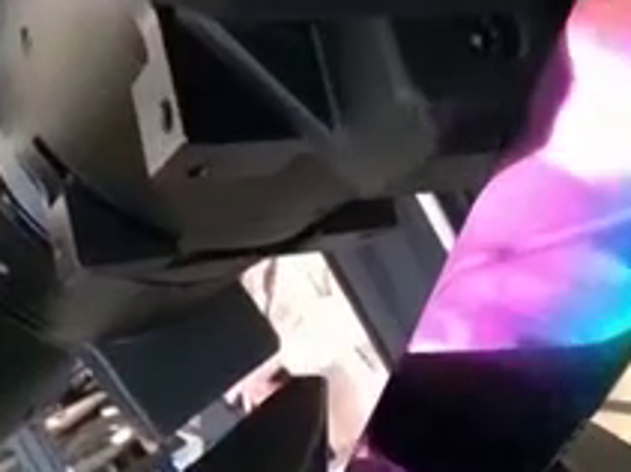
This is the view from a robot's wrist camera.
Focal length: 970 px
Q1. which is deeper the spot at x=414, y=431 or the spot at x=88, y=333
A1. spot at x=88, y=333

Q2. Need to know if the spot at x=210, y=204 is further from the camera than the spot at x=151, y=303.
A2. no

Q3. Along the camera's depth axis, how much farther is the spot at x=225, y=318 than the spot at x=426, y=115? In metres, please. A rough figure will do. Leave out the unit.
A3. 0.11

Q4. how far away is the spot at x=225, y=318 from the spot at x=426, y=115
In metres, please. A rough figure will do. Leave out the unit.
A4. 0.12

Q5. Not the pixel distance, the real one: how far is the spot at x=512, y=464 from the spot at x=414, y=431? In metres, please. A rough figure will do. Leave out the unit.
A5. 0.01

Q6. How much distance separates the camera from the spot at x=512, y=464? In metres, please. A rough figure will do. Leave out the unit.
A6. 0.08

Q7. How long would a straight line from the spot at x=151, y=303 to the spot at x=88, y=333 be? In metres, please. A rough figure will do. Leave out the unit.
A7. 0.02

